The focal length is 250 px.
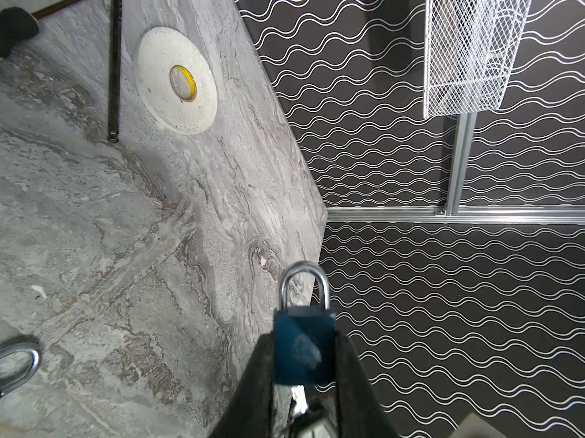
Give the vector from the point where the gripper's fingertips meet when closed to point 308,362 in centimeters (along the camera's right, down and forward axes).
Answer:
(0.1, 0.2, -0.8)

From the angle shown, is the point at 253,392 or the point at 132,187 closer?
the point at 253,392

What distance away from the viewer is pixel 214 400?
15.71 inches

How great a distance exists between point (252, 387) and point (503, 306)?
2.440 feet

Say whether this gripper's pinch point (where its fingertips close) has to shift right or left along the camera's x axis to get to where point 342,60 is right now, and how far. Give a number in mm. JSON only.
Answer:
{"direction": "right", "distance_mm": 99}

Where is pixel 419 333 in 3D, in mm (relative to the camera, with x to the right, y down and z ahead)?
(326, 272, 627)

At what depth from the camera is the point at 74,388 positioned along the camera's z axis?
24.3cm

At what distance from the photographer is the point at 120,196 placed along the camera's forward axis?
269 millimetres

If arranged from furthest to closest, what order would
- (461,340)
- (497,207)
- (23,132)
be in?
(497,207), (461,340), (23,132)

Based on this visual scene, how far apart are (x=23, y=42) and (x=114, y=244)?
0.567 ft

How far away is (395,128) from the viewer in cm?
58.2

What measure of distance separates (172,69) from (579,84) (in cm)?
68.2

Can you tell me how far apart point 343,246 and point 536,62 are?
2.067ft

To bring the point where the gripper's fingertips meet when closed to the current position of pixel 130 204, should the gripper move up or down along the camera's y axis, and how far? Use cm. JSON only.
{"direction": "up", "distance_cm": 6.1}

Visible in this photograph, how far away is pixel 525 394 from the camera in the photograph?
490 millimetres

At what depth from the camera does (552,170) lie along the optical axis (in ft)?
1.796

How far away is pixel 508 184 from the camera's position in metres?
0.610

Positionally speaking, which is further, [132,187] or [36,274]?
[132,187]

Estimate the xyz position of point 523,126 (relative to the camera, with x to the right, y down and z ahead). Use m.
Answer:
(0.494, -0.185, 0.487)

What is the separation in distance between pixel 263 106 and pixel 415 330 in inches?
24.90

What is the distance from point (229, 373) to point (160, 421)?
0.122 meters

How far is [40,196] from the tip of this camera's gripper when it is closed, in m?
0.253

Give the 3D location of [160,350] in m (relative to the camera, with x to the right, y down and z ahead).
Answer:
(-0.160, 0.149, 0.318)

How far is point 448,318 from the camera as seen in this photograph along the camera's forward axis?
2.017ft

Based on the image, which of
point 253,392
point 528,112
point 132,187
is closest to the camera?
point 253,392

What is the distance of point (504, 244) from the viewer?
645mm

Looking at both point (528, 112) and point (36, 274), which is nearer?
point (36, 274)
